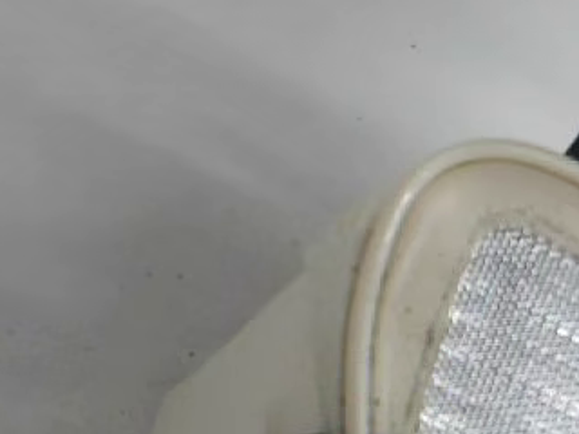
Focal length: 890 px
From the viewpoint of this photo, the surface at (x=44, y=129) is 267 mm away.
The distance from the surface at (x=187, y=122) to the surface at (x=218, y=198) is 27 mm.
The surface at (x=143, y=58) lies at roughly 287 mm from the camera.
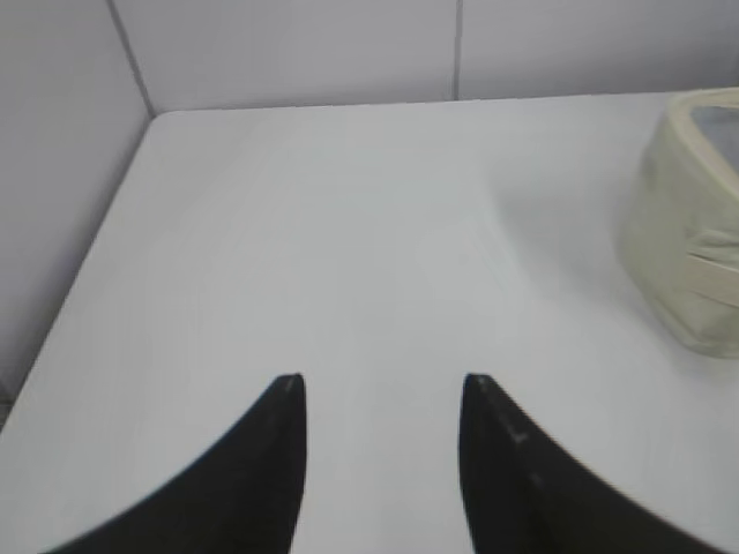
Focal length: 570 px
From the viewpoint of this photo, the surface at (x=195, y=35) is 646 mm away.
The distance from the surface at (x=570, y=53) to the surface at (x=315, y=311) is 470 mm.
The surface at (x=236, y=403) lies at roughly 399 mm from the camera.
